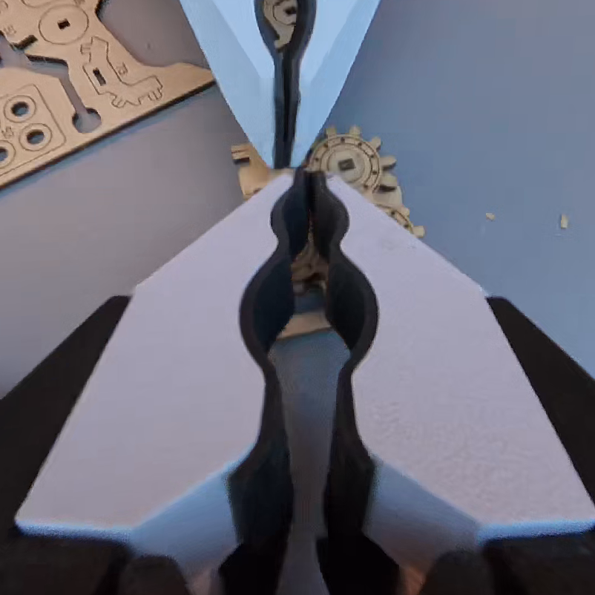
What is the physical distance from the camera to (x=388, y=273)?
103 millimetres

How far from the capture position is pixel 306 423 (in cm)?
15.4

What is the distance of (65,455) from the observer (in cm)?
7.5

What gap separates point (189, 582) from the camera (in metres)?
0.075

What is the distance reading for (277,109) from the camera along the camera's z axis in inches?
5.38

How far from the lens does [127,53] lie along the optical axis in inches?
7.07
